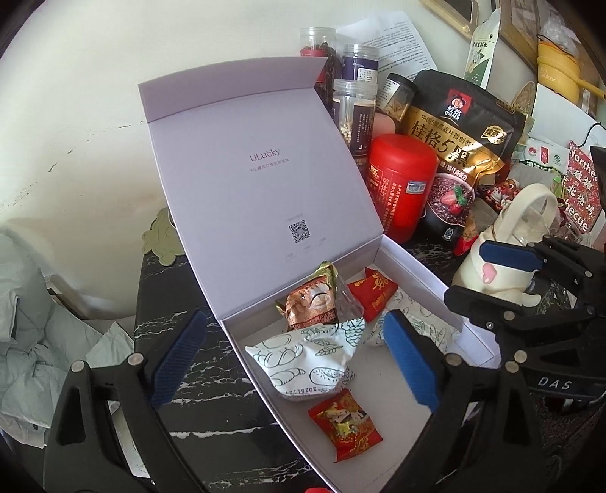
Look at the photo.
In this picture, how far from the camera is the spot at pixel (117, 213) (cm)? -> It's about 38.7 centimetres away.
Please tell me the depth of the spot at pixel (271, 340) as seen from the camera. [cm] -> About 16.4 centimetres from the camera.
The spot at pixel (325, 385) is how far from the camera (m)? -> Approximately 0.159 metres.
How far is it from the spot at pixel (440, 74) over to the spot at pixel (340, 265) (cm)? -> It comes to 36.6 centimetres.
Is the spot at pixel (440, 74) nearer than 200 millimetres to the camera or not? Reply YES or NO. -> NO
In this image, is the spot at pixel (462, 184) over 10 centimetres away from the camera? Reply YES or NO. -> YES
